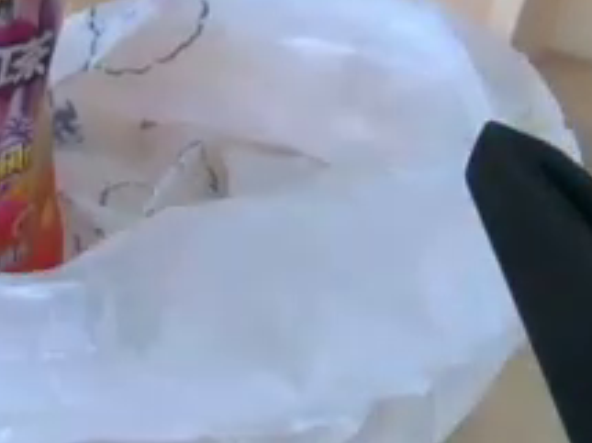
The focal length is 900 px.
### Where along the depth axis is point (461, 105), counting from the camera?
32.3 centimetres

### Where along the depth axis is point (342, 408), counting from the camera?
23.0 centimetres

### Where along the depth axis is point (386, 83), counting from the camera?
36.3 centimetres

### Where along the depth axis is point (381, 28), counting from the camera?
36.7 centimetres

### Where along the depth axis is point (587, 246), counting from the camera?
10.8 centimetres

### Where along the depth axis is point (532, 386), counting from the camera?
34.0 centimetres

